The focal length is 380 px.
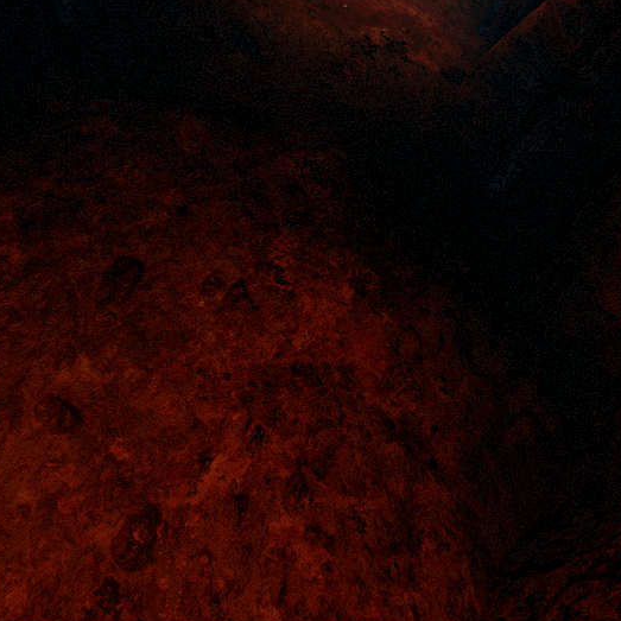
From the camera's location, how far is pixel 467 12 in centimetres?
605

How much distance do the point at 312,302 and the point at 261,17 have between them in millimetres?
3616

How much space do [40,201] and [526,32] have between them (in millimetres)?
5280

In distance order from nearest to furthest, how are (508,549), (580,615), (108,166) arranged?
(580,615)
(508,549)
(108,166)

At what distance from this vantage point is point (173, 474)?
199 cm

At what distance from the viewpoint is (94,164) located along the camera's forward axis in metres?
2.64

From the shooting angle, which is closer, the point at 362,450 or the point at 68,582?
the point at 68,582

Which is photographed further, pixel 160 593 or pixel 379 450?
pixel 379 450

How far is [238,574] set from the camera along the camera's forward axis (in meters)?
1.86

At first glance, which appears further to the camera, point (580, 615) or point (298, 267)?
point (298, 267)

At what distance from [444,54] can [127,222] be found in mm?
4748

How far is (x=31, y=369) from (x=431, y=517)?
227 centimetres

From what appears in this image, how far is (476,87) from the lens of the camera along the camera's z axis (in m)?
4.59

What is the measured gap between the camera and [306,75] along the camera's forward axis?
3.99m

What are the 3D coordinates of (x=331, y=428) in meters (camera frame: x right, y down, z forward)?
(0.13, 0.68, 2.23)

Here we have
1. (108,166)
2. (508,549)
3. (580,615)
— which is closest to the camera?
(580,615)

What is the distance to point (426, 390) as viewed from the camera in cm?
250

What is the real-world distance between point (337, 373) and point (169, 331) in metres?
1.03

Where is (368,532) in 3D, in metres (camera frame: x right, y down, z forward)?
(0.31, 1.15, 2.03)

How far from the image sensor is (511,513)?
7.48 feet

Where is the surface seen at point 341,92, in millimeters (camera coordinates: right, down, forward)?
(345, -2400, 4041)

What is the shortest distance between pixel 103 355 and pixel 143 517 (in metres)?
0.86

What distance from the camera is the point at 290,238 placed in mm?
2644
